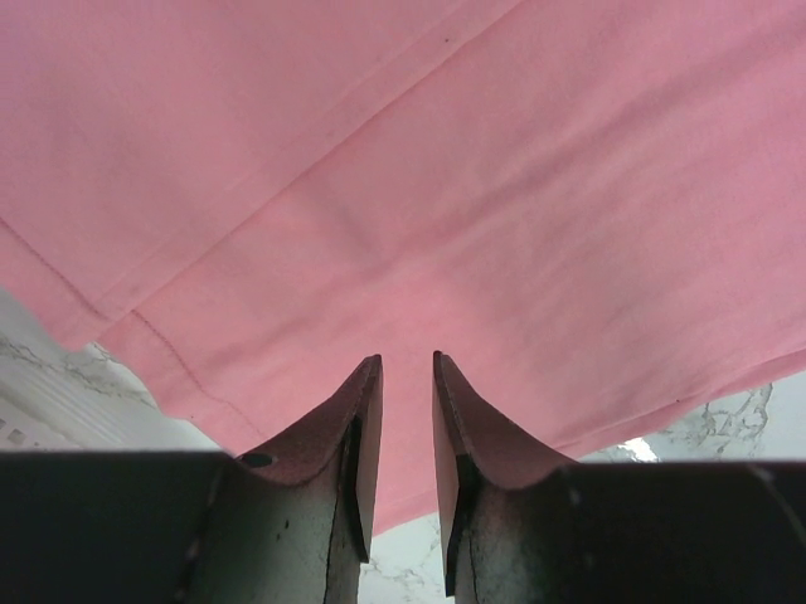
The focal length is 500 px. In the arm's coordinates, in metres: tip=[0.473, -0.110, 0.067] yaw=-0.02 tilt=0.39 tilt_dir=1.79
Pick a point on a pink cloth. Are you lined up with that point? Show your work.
Pink cloth: pixel (261, 194)
Where the gripper would land: (418, 288)
Gap right in the image ≈ -0.057 m
Gap up in the image ≈ 0.038 m
Image right, in the arm's axes = (cos(yaw), sin(yaw)) = (cos(-0.02), sin(-0.02)) = (1.000, -0.020)
Image up, in the arm's axes = (-sin(yaw), cos(yaw)) = (0.020, 1.000)
Move = gap right · image right + gap up · image up = -0.057 · (1.000, -0.020) + 0.038 · (0.020, 1.000) = (-0.056, 0.039) m
New position = tip + move = (0.473, -0.110) + (-0.056, 0.039) = (0.417, -0.071) m
Length of the move = √((-0.056)² + 0.039²) = 0.068 m
Lined up (within 0.02 m)? 0.068 ≥ 0.02, so no
